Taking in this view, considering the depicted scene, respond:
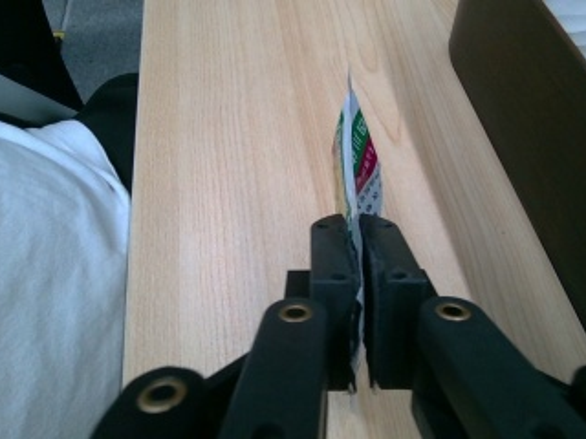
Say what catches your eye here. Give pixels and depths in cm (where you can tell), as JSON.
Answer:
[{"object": "small sachet", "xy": [361, 154]}, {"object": "dark brown box", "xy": [555, 149], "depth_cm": 13.2}]

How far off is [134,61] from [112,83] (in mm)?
981

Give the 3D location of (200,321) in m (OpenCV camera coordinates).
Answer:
(-0.035, 0.039, 0.154)

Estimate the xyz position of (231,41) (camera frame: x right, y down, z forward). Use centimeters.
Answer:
(-3.5, -10.3, 23.1)

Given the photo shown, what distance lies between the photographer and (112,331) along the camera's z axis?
203mm

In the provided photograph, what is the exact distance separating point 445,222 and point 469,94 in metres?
0.071

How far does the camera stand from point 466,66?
0.610ft

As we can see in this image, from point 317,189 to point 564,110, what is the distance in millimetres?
96

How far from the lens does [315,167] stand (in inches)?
7.15

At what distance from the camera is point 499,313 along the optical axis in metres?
0.141

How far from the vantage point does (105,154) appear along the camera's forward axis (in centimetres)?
26.8

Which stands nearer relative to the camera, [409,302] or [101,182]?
[409,302]

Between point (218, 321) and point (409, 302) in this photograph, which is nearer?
point (409, 302)

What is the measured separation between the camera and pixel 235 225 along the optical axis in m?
0.173

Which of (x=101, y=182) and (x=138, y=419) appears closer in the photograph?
(x=138, y=419)

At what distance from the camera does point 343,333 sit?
0.078 metres

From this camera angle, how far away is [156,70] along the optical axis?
0.744 ft

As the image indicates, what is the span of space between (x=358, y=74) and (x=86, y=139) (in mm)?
185
